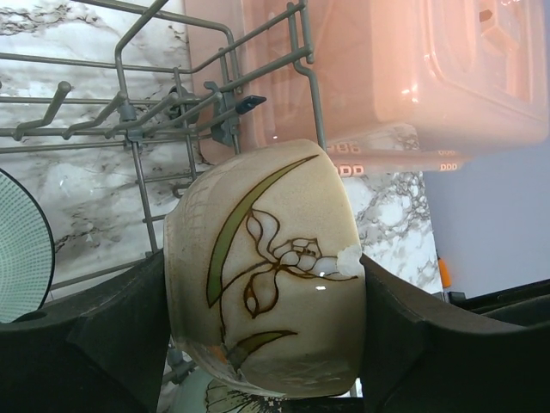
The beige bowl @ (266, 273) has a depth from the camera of 11 cm.
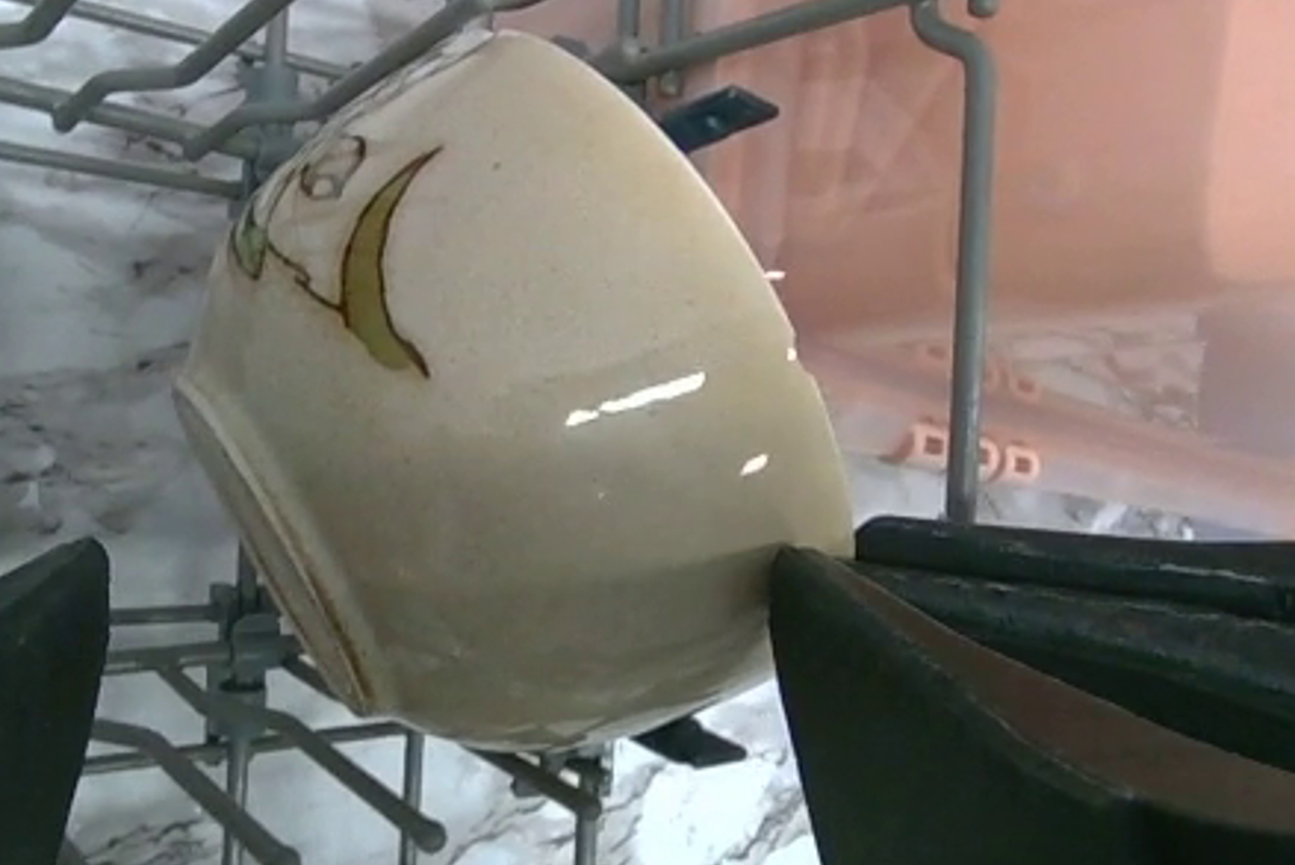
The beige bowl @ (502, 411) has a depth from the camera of 14 cm.
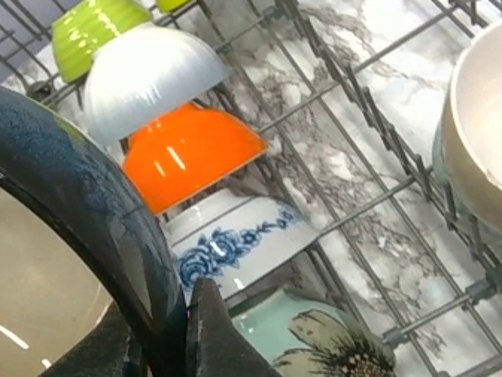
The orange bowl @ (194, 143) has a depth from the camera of 39 cm.
